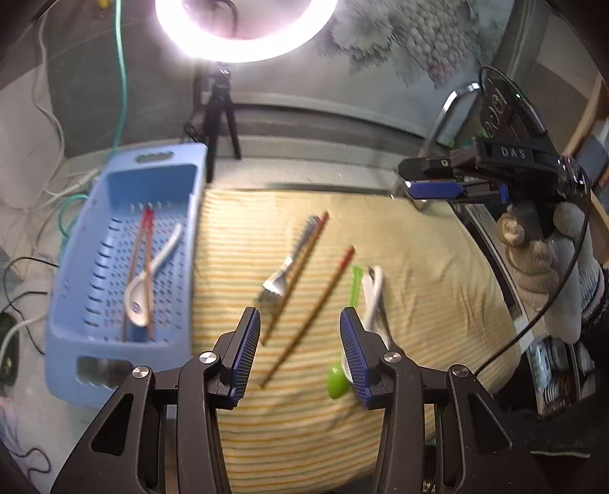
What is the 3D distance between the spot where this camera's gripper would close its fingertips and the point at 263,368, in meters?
0.12

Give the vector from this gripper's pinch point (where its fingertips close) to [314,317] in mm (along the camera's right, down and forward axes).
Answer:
(16, 39, 132)

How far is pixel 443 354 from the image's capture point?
256 millimetres

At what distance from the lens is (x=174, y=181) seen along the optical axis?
319mm

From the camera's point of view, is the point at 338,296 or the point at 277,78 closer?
the point at 338,296

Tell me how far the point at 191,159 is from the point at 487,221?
77.1 cm

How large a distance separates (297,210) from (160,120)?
348 mm

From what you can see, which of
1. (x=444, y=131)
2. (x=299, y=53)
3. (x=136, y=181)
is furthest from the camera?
(x=444, y=131)

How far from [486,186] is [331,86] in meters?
0.42

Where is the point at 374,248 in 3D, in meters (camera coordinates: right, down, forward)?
(0.112, -0.008, 0.346)

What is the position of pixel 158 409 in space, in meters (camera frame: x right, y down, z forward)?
(-0.053, 0.058, 0.061)

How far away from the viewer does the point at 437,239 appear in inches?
15.54

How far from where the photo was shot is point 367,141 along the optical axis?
51.5 cm

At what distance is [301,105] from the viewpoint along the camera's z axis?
46.3cm

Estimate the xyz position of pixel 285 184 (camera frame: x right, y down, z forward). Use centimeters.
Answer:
(-2.9, -13.3, 44.3)

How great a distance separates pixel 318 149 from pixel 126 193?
0.41m

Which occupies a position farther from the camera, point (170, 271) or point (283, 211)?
point (283, 211)

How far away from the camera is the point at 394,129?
1.867 ft

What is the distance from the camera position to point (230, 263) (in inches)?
11.01

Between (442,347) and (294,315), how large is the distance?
0.21 metres

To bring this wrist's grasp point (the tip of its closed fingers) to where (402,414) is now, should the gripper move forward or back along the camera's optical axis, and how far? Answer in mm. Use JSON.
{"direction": "back", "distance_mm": 81}

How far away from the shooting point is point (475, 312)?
310mm

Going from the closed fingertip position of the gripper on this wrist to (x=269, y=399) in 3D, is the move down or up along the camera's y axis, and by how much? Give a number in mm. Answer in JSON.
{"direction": "down", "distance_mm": 108}

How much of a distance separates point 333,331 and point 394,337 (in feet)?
0.26

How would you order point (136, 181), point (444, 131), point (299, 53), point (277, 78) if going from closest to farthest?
point (136, 181)
point (299, 53)
point (277, 78)
point (444, 131)

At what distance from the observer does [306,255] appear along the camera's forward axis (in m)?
0.31

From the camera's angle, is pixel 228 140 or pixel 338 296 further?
pixel 228 140
